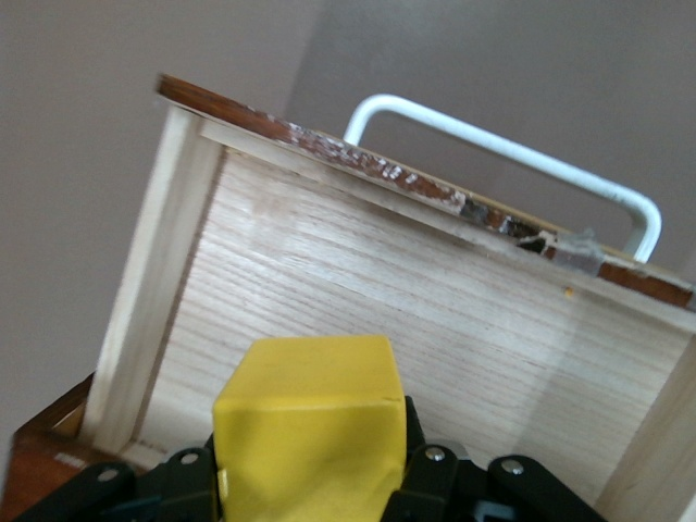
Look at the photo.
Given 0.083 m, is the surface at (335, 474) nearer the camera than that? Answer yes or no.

No.

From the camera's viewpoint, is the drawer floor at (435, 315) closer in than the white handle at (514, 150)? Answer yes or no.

No.

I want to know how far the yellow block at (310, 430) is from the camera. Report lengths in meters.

0.113 m.

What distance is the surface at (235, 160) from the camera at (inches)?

9.8 in.

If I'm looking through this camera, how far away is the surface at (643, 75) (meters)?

0.313 m.

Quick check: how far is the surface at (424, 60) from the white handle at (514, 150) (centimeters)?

15.7 cm.

